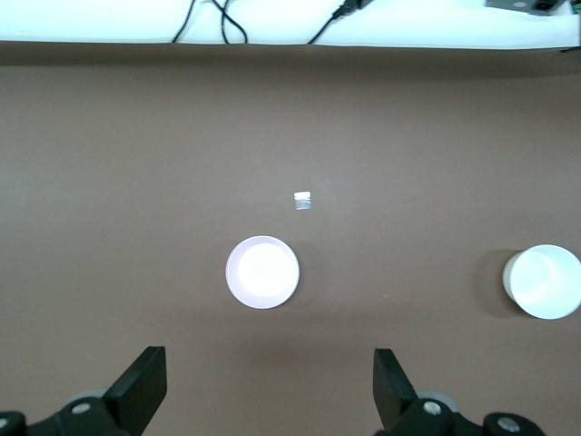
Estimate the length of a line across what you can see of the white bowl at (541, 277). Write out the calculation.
Real size: about 11.8 cm
Edges: (541, 245), (541, 317)
Apparent size = 317 - 245 = 72 px
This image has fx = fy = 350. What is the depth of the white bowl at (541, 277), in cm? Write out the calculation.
Distance = focal length * real size / apparent size = 350 * 11.8 / 72 = 57.4 cm
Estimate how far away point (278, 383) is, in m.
0.612
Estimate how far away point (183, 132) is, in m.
0.636
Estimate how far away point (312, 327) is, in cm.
61.4
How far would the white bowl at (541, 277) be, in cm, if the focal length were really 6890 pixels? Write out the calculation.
Distance = focal length * real size / apparent size = 6890 * 11.8 / 72 = 1129.2 cm
